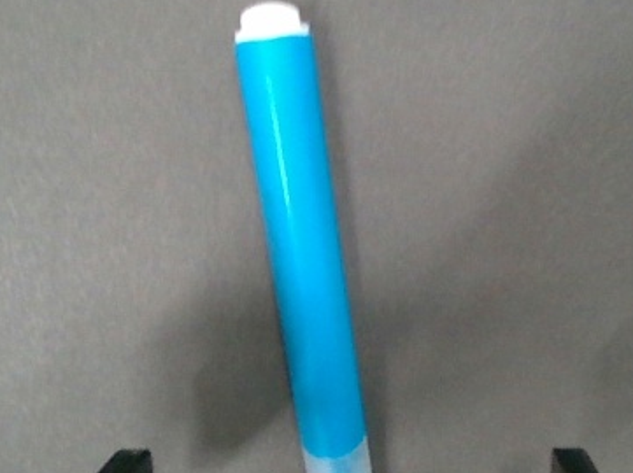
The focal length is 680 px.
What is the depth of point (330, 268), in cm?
14.4
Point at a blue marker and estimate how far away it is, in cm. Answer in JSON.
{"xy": [276, 55], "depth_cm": 12.9}
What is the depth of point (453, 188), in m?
0.155
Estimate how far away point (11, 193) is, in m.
0.147
